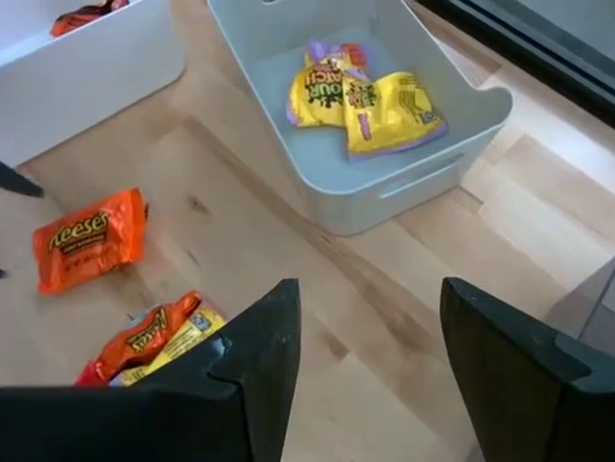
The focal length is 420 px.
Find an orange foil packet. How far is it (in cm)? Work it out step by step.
Pixel: (90, 243)
Endpoints: (38, 262), (144, 220)
Size in the image = √((144 - 38)² + (262 - 220)²) = 114 px
Actual size ≈ 7.8 cm
Depth = focal length · actual size / size in the image = 420 · 7.8 / 114 = 28.7 cm
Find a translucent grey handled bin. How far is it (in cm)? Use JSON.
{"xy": [360, 192], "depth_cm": 22.9}
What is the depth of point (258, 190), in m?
0.315
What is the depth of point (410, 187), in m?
0.260
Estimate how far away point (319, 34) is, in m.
0.364
